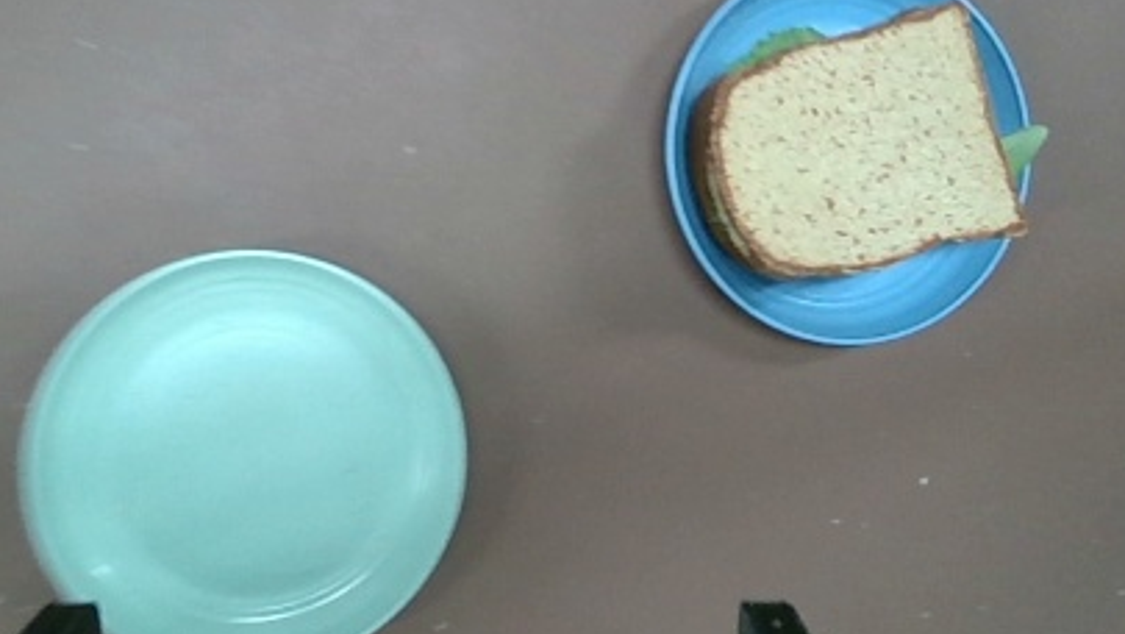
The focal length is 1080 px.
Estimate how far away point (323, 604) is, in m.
0.514
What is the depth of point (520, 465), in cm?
54.3
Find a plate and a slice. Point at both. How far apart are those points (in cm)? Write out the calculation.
Plate: pixel (245, 429), depth: about 51.3 cm
Slice: pixel (851, 157), depth: about 50.1 cm
Gap across the image: about 31.3 cm
Depth gap = 51.3 - 50.1 = 1.2 cm
Straight-line distance = sqrt(gap across the image^2 + depth gap^2) = sqrt(31.3^2 + 1.2^2) = 31.3 cm
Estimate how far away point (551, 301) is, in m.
0.544
